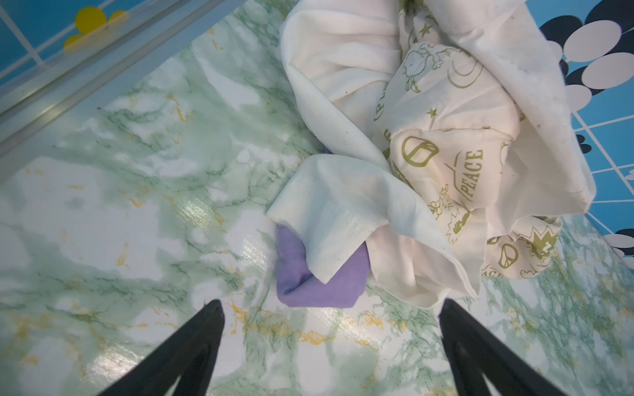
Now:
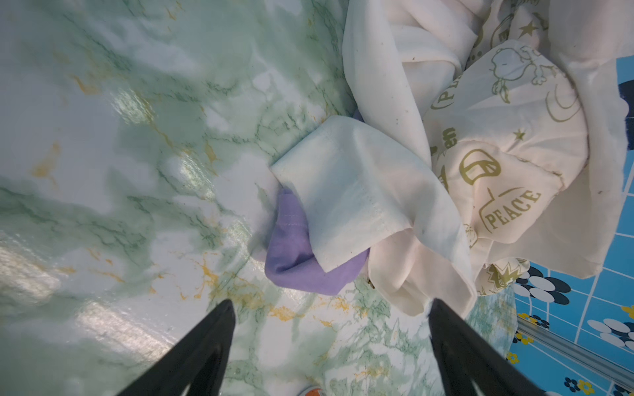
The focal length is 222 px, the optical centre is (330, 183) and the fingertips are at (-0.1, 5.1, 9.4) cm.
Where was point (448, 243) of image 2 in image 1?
[409, 222]
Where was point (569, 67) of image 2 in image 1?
[459, 43]
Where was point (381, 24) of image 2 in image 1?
[303, 84]
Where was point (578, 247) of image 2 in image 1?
[559, 183]
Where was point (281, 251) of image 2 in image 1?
[286, 276]
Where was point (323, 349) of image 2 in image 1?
[367, 371]
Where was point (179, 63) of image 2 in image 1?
[186, 167]
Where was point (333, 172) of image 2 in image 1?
[312, 200]
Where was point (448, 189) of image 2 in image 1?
[404, 178]
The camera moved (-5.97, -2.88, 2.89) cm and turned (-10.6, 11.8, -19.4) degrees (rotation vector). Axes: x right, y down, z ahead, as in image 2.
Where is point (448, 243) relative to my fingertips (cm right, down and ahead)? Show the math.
Match in image 1: (409, 222)
Lens distortion: small
Corrected for the turn = (409, 222) rotated by (10.6, -11.8, 19.4) degrees = (351, 195)
Parallax in x = 351 - 448 = -97 px
Pixels from centre = 351 - 330 = 21 px
Depth = (focal length * move right - pixels from centre * move ahead) / parallax = (222 * (-5.97) - 21 * 2.89) / (-97) = (-1325.34 - 60.69) / (-97) = -1386.03 / (-97) = 14.3 cm
Right of the camera ~ 7.6 cm
Down from the camera ~ 3.6 cm
Offset = (right, down, depth) - fingertips = (7.6, 3.6, 14.3) - (-0.1, 5.1, 9.4) = (7.7, -1.5, 4.9) cm
Between the fingers? no
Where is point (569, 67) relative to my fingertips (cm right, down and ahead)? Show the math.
Match in image 1: (459, 43)
Lens distortion: small
Corrected for the turn = (459, 43) rotated by (10.6, -11.8, 19.4) degrees = (460, 46)
Parallax in x = 460 - 569 = -109 px
Pixels from centre = 460 - 330 = 130 px
Depth = (focal length * move right - pixels from centre * move ahead) / parallax = (222 * (-5.97) - 130 * 2.89) / (-109) = (-1325.34 - 375.7) / (-109) = -1701.04 / (-109) = 15.6 cm
Right of the camera ~ 16.9 cm
Down from the camera ~ -7.7 cm
Offset = (right, down, depth) - fingertips = (16.9, -7.7, 15.6) - (-0.1, 5.1, 9.4) = (17.0, -12.8, 6.2) cm
Between the fingers? no
